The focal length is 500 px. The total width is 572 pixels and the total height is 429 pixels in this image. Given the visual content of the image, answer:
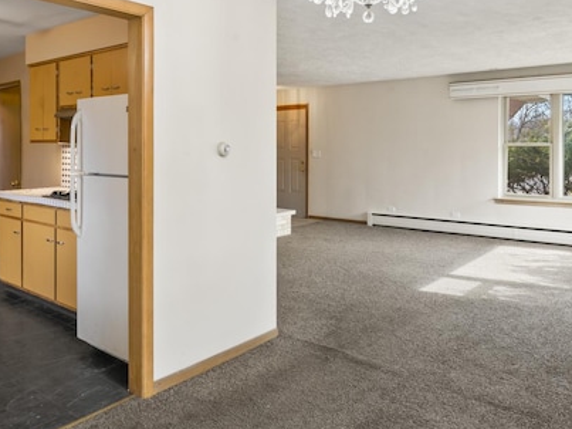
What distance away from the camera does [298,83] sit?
820 centimetres

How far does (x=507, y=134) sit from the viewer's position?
7070mm

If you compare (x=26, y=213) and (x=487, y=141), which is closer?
(x=26, y=213)

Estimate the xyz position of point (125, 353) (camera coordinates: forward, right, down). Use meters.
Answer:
(3.07, -0.96, 0.82)

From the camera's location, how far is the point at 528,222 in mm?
6804

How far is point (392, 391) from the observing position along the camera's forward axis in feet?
8.75

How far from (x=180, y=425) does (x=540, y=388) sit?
6.10ft

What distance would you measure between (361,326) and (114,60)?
2761 millimetres

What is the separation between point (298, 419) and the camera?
94.3 inches

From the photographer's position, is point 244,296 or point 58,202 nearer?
point 244,296

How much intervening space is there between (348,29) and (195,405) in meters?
3.48

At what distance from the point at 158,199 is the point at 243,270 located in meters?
0.80

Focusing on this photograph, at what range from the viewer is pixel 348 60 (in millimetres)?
6111

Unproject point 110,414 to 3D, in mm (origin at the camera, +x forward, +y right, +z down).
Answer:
(2492, -845, 959)

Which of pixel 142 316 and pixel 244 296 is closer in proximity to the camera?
pixel 142 316

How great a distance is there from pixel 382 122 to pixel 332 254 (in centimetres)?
300

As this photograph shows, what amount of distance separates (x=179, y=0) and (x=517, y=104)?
18.9 ft

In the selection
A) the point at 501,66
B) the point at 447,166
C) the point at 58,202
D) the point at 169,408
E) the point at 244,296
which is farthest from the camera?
the point at 447,166

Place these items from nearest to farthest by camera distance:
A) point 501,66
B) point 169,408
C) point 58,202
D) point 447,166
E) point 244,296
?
point 169,408
point 244,296
point 58,202
point 501,66
point 447,166

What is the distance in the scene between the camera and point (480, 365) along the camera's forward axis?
9.70ft

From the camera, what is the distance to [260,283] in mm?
3338

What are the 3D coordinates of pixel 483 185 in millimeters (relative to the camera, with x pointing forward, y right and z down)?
(7169, 2876, -426)

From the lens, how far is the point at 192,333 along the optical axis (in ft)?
9.55
